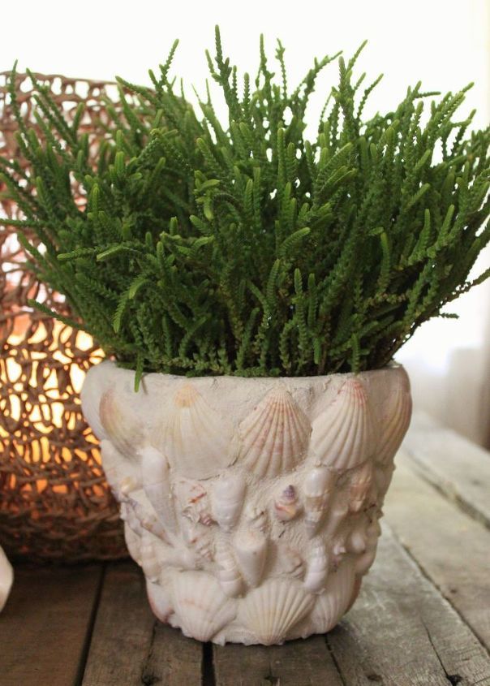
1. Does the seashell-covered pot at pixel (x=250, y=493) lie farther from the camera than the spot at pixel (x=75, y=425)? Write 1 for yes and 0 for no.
0
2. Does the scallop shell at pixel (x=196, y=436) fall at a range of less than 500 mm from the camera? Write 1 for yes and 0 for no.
0
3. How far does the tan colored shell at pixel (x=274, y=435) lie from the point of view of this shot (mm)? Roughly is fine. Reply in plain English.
The estimated depth of the tan colored shell at pixel (x=274, y=435) from the camera is 600 mm.
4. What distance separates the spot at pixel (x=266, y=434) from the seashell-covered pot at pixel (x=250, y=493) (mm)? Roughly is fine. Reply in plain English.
The Euclidean distance from the spot at pixel (x=266, y=434) to the seashell-covered pot at pixel (x=250, y=493) measures 35 mm.
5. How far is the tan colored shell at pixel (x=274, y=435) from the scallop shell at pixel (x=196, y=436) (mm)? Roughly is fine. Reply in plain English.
The straight-line distance between the tan colored shell at pixel (x=274, y=435) and the scallop shell at pixel (x=196, y=436) is 38 mm.
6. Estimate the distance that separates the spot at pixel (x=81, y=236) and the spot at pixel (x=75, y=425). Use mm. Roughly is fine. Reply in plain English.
The spot at pixel (x=75, y=425) lies at a distance from the spot at pixel (x=81, y=236) of about 142 mm.
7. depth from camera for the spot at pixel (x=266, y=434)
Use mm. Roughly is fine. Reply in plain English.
In this image, the depth of the spot at pixel (x=266, y=434) is roughly 599 mm.
